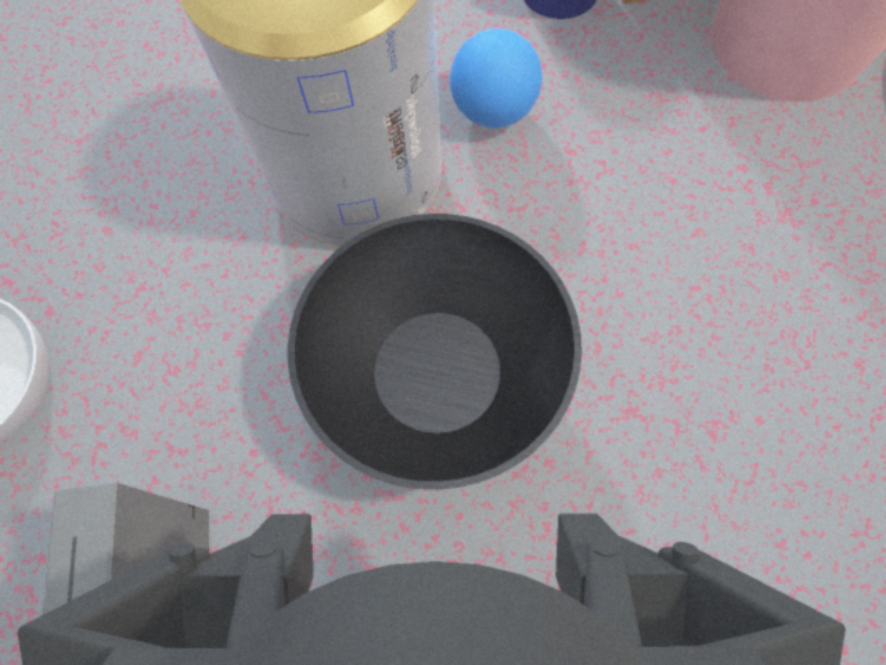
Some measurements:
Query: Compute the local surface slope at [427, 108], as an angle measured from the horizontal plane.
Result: ~90 deg.
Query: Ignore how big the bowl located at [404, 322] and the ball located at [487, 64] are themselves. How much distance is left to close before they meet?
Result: ~6.1 cm.
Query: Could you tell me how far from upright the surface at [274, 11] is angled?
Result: ~90 deg.
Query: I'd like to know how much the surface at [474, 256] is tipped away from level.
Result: ~57 deg.
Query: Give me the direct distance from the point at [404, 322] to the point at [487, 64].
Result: ~10.9 cm.
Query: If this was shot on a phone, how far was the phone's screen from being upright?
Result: ~68 deg.
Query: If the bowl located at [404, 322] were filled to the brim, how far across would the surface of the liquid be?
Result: ~9.4 cm.
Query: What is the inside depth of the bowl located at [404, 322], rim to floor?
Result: ~3.3 cm.
